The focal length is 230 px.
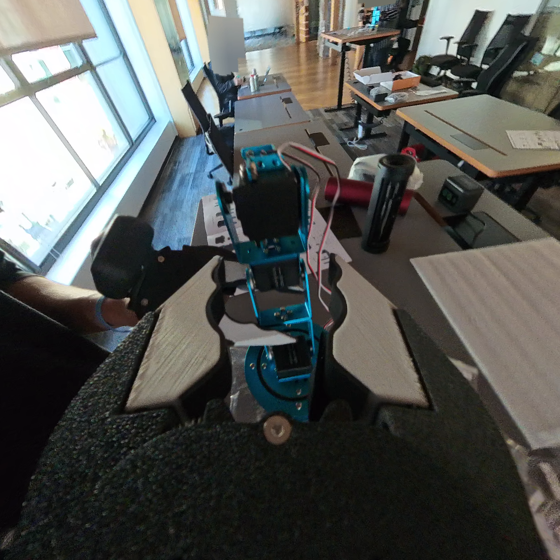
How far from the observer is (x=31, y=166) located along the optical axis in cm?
182.7

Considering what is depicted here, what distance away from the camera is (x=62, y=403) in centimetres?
22.8

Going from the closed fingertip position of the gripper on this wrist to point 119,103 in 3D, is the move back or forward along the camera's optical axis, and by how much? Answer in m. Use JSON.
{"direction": "forward", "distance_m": 3.024}

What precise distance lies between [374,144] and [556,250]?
3490mm

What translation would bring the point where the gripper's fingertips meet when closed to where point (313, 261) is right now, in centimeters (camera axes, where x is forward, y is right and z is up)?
(34.4, 7.1, 2.5)

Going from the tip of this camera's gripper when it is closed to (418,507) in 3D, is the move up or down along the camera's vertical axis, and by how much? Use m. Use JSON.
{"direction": "down", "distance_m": 0.055}

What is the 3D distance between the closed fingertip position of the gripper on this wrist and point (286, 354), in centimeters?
14.8

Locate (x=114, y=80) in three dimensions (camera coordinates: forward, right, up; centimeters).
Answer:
(312.8, -220.3, 265.0)

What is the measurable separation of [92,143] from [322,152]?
259.4cm

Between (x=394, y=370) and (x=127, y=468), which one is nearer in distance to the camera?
(x=127, y=468)

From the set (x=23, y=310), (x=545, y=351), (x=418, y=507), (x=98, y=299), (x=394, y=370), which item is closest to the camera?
(x=418, y=507)

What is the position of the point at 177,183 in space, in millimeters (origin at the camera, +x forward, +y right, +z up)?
(3177, -1386, 1299)

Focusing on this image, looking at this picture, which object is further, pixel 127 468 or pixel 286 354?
pixel 286 354

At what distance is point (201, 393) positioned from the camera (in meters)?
0.066

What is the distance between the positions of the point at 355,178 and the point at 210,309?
25.53 inches

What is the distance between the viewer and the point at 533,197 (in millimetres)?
2220

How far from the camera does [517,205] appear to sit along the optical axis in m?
1.473

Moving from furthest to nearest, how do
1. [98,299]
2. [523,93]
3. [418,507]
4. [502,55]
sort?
[523,93]
[502,55]
[98,299]
[418,507]

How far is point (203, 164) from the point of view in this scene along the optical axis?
3.481m

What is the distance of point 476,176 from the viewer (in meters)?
1.359

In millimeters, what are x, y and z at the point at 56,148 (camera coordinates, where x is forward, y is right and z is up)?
(2075, -1972, 1166)

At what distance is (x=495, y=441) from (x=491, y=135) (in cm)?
214.1

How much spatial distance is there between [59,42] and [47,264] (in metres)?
1.848

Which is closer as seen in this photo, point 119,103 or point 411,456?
point 411,456

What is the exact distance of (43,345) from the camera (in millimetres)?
229

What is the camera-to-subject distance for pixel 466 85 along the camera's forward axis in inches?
109.16

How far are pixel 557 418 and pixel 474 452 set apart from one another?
388mm
